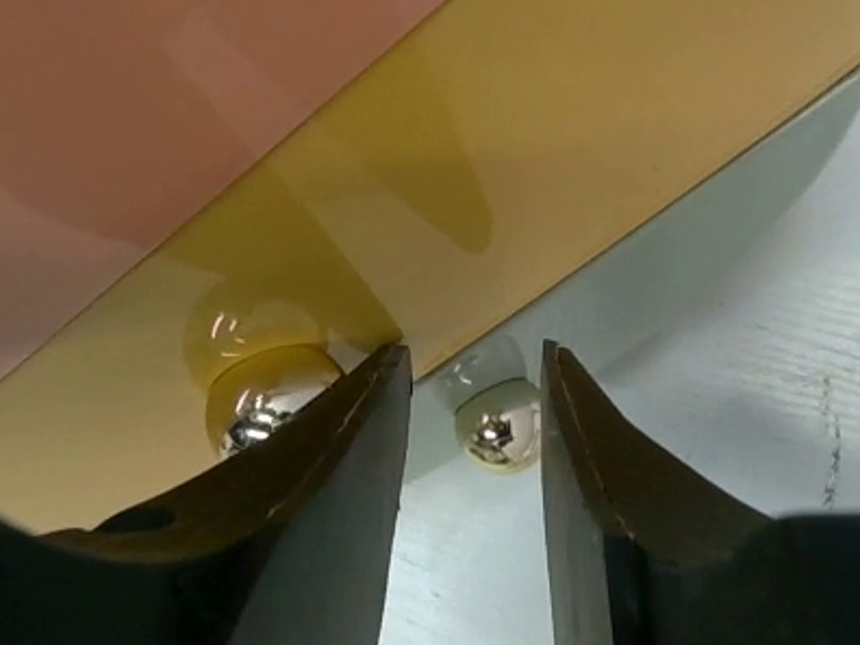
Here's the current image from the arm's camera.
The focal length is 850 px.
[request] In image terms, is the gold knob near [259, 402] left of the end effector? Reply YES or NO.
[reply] YES.
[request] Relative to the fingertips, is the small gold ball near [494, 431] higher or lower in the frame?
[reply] Lower.
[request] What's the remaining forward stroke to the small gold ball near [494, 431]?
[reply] Roughly 1.4cm.
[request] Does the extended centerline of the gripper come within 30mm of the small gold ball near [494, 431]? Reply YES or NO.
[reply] NO.
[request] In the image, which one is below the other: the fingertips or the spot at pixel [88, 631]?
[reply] The spot at pixel [88, 631].
